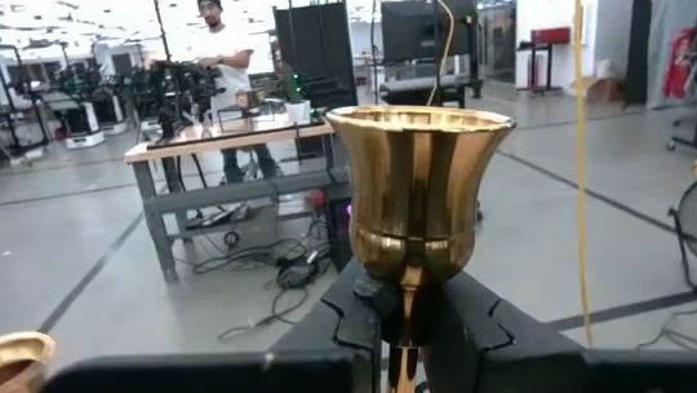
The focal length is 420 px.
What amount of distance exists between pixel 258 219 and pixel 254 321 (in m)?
0.844

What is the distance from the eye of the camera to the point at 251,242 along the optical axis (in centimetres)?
291.0

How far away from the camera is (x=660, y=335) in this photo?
5.643 feet

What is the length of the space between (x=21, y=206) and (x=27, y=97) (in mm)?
1694

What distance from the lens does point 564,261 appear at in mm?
2329

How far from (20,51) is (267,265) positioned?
460.0 centimetres

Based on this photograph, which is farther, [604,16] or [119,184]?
[604,16]

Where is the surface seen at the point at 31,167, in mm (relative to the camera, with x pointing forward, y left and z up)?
(5648, 4285, 394)

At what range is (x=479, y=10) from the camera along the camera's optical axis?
246.2cm

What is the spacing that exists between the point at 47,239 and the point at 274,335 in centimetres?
260.9

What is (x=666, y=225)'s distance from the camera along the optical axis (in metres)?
2.565

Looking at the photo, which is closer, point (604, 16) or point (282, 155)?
point (282, 155)

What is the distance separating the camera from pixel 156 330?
2.165 m

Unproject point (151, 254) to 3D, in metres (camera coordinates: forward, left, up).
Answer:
(3.008, 1.408, -0.410)

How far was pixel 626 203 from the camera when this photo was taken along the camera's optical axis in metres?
2.895

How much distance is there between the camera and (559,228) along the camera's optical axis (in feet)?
8.842

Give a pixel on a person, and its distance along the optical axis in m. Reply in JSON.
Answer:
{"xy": [216, 42], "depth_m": 2.773}

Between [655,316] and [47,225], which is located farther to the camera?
[47,225]
